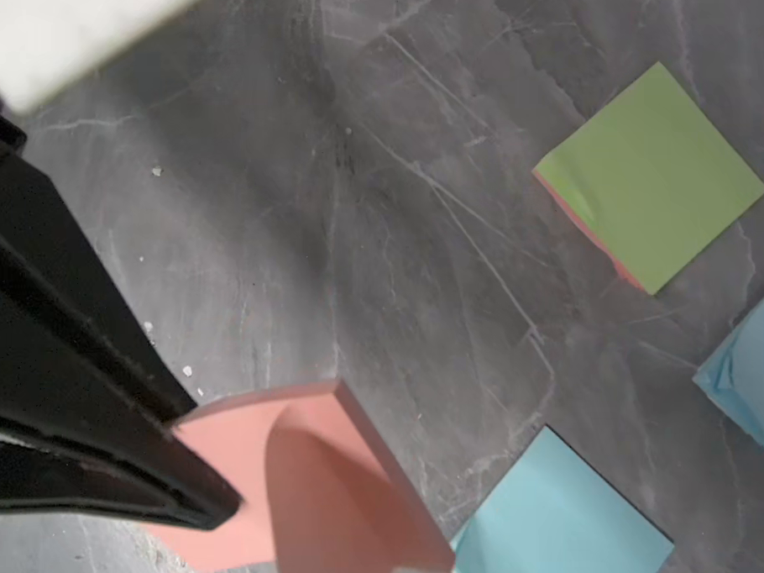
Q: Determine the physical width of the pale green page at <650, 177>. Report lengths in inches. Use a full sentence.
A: Edge to edge, the pale green page at <650, 177> spans 3.0 in.
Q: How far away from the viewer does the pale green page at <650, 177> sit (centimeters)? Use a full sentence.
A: The pale green page at <650, 177> has a depth from the camera of 26.0 cm.
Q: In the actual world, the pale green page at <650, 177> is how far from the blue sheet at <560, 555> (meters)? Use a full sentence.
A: The estimated distance from the blue sheet at <560, 555> to the pale green page at <650, 177> is 0.166 m.
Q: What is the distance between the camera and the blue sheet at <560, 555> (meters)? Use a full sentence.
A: The camera is separated from the blue sheet at <560, 555> by 0.257 m.
